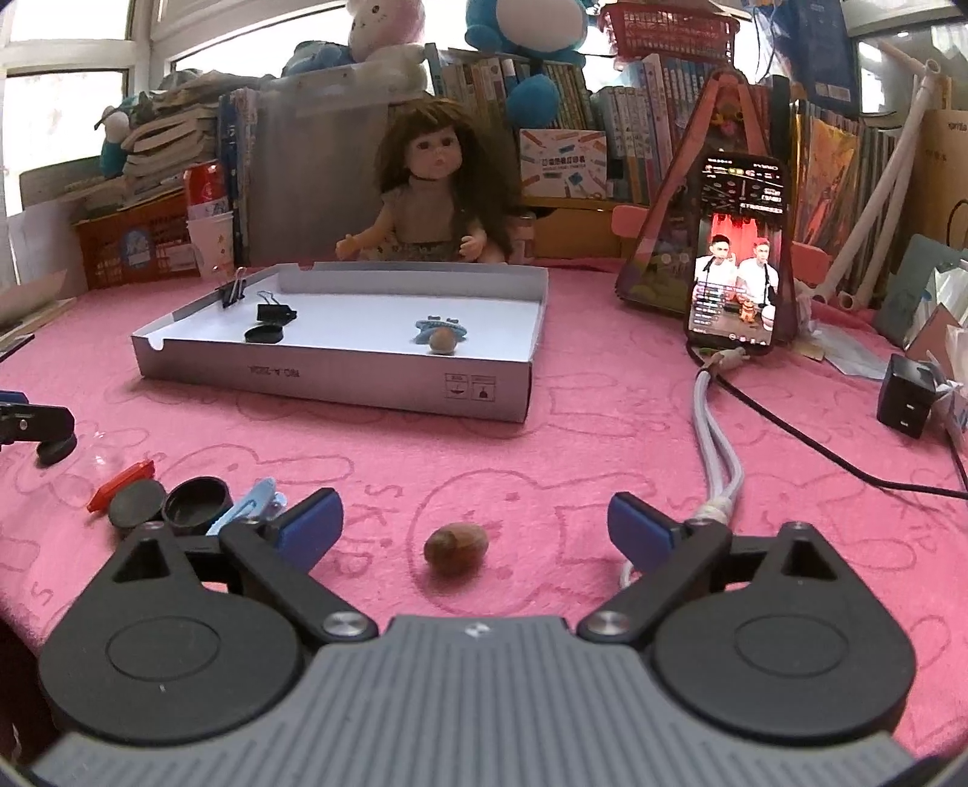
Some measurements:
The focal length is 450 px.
How wide must the gripper open to fit around the brown nut in cm? Answer in JSON. -> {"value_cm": 2.4}
Determine the distance from the shallow white box near (339, 379) to the black binder clip near (276, 312). Answer in cm. Answer in JSON. -> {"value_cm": 17.0}
what is distance of the shallow white box to the camera
Answer in cm. Answer in JSON. -> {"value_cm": 24.9}
